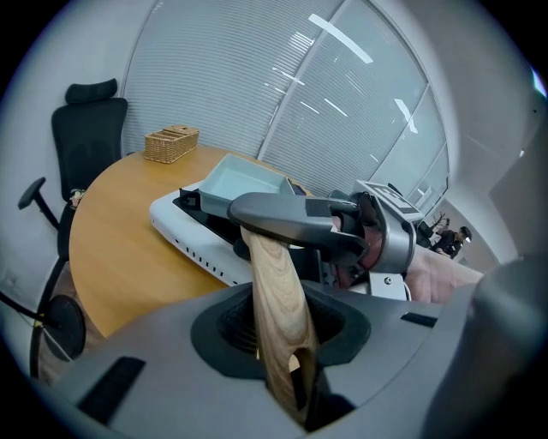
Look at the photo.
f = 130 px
As for the point at (174, 270) and the light wooden handle at pixel (272, 275), the farther away is the point at (174, 270).
Comparing the point at (218, 257) with the point at (342, 184), the object at greater depth is the point at (342, 184).
Looking through the camera, the point at (366, 156) is about 94 cm away.
Weighing the point at (212, 135) against the point at (164, 255) for camera distance, the nearer is the point at (164, 255).
Relative to the camera, the point at (254, 235) sits at a depth of 9 cm.
